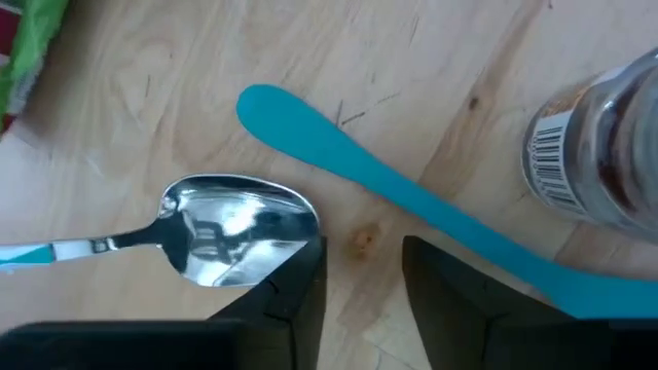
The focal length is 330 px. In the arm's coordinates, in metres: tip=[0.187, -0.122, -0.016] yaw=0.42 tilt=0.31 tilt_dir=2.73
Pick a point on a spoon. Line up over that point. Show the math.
Spoon: at (242, 226)
Spot straight below the gripper: (362, 245)
Error right in the image ≈ -0.041 m
Error up in the image ≈ 0.005 m
Image right, in the arm's axes = (cos(yaw), sin(yaw)) = (cos(0.42), sin(0.42)) = (0.913, 0.408)
Image up, in the arm's axes = (-sin(yaw), cos(yaw)) = (-0.408, 0.913)
Move = error right × image right + error up × image up = -0.041 × (0.913, 0.408) + 0.005 × (-0.408, 0.913) = (-0.039, -0.012) m
Goal = tip + move = (0.187, -0.122) + (-0.039, -0.012) = (0.148, -0.134) m
Length of the move = √((-0.039)² + (-0.012)²) = 0.041 m
Lined up before moving (within 0.02 m)? 0.041 ≥ 0.02, so no
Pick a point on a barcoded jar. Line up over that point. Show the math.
Barcoded jar: at (602, 144)
Spot straight below the gripper: (362, 245)
Error right in the image ≈ 0.052 m
Error up in the image ≈ 0.033 m
Image right, in the arm's axes = (cos(yaw), sin(yaw)) = (cos(0.42), sin(0.42)) = (0.913, 0.408)
Image up, in the arm's axes = (-sin(yaw), cos(yaw)) = (-0.408, 0.913)
Move = error right × image right + error up × image up = 0.052 × (0.913, 0.408) + 0.033 × (-0.408, 0.913) = (0.034, 0.051) m
Goal = tip + move = (0.187, -0.122) + (0.034, 0.051) = (0.221, -0.071) m
Length of the move = √(0.034² + 0.051²) = 0.061 m
Lined up before moving (within 0.02 m)? 0.061 ≥ 0.02, so no
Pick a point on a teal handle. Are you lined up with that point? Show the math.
Teal handle: at (412, 190)
Spot straight below the gripper: (362, 245)
Error right in the image ≈ 0.016 m
Error up in the image ≈ 0.018 m
Image right, in the arm's axes = (cos(yaw), sin(yaw)) = (cos(0.42), sin(0.42)) = (0.913, 0.408)
Image up, in the arm's axes = (-sin(yaw), cos(yaw)) = (-0.408, 0.913)
Move = error right × image right + error up × image up = 0.016 × (0.913, 0.408) + 0.018 × (-0.408, 0.913) = (0.007, 0.023) m
Goal = tip + move = (0.187, -0.122) + (0.007, 0.023) = (0.194, -0.099) m
Length of the move = √(0.007² + 0.023²) = 0.024 m
Lined up (within 0.02 m)? 0.024 ≥ 0.02, so no
